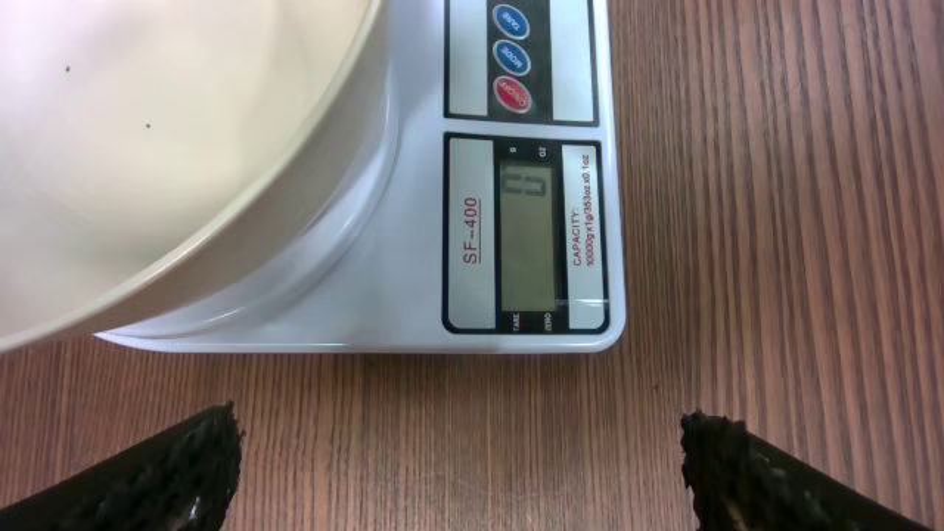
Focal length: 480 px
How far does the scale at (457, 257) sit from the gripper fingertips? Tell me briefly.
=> That's about 7.2 centimetres.
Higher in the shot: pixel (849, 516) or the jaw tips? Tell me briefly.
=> In the shot, the jaw tips appear higher than pixel (849, 516).
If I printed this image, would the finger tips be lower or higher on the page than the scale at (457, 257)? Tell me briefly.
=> In the image, the finger tips appear lower than the scale at (457, 257).
